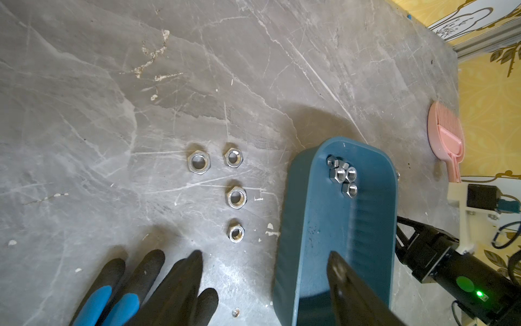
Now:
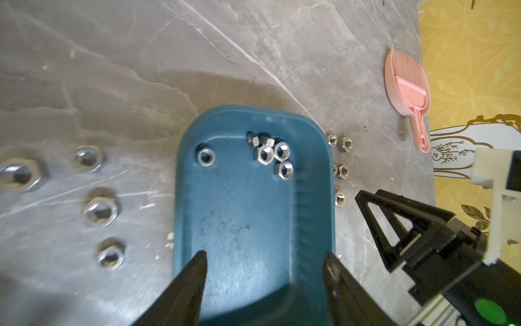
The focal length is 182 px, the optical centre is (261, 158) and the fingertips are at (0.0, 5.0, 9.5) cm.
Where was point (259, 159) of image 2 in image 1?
[335, 178]
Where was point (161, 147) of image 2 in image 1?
[271, 156]
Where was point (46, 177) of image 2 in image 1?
[209, 166]
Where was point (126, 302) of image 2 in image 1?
[237, 270]
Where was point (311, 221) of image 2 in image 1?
[370, 236]
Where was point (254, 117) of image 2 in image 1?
[345, 146]
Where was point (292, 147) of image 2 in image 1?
[359, 172]
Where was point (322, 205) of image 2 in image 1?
[385, 225]
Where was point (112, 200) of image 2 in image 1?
[243, 190]
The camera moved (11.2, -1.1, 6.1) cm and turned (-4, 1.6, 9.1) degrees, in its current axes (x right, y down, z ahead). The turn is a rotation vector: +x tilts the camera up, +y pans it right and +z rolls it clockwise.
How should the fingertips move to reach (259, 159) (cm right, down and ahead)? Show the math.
Match in image 1: (335, 178)
Lens distortion: small
Corrected for the turn = (335, 178) rotated by (4, -1.6, -9.1) degrees = (330, 154)
Disparity in x = 330 − 259 = 71 px
Pixels from centre = 330 − 261 = 69 px
Depth = (focal length × move right − pixels from centre × move ahead) ÷ disparity = (182 × 11.2 − 69 × 6.1) ÷ 71 = (2038.4 − 420.9) ÷ 71 = 1617.5 ÷ 71 = 22.8 cm
Right of the camera = (x − centre x) × depth ÷ focal length = (259 − 261) × 22.8 ÷ 182 = -0.3 cm
Down from the camera = (y − centre y) × depth ÷ focal length = (159 − 158) × 22.8 ÷ 182 = 0.1 cm
From the fingertips = (right, down, depth) − fingertips = (-0.3, 0.1, 22.8) − (0.0, 5.0, 9.5) = (-0.3, -4.9, 13.3) cm
Between the fingers? no
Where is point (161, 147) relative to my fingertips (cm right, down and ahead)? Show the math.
Match in image 1: (271, 156)
Lens distortion: small
Corrected for the turn = (271, 156) rotated by (4, -1.6, -9.1) degrees = (265, 142)
Disparity in x = 265 − 161 = 104 px
Pixels from centre = 265 − 261 = 4 px
Depth = (focal length × move right − pixels from centre × move ahead) ÷ disparity = (182 × 11.2 − 4 × 6.1) ÷ 104 = (2038.4 − 24.4) ÷ 104 = 2014 ÷ 104 = 19.4 cm
Right of the camera = (x − centre x) × depth ÷ focal length = (161 − 261) × 19.4 ÷ 182 = -10.7 cm
Down from the camera = (y − centre y) × depth ÷ focal length = (147 − 158) × 19.4 ÷ 182 = -1.2 cm
From the fingertips = (right, down, depth) − fingertips = (-10.7, -1.2, 19.4) − (0.0, 5.0, 9.5) = (-10.7, -6.2, 9.9) cm
Between the fingers? no
